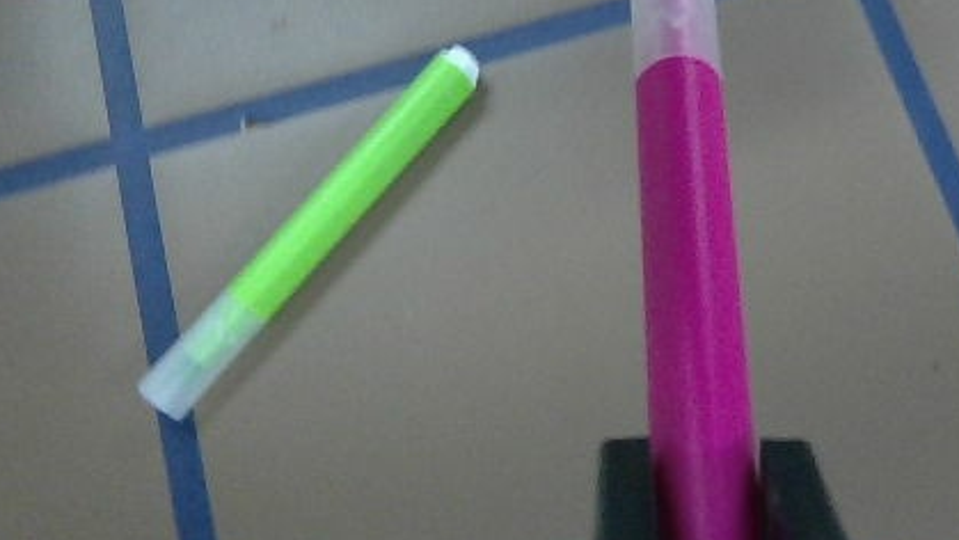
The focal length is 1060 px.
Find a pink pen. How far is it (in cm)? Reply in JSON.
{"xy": [701, 426], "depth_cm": 14.1}
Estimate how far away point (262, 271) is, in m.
0.303
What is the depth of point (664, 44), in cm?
17.6
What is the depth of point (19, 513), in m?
0.295
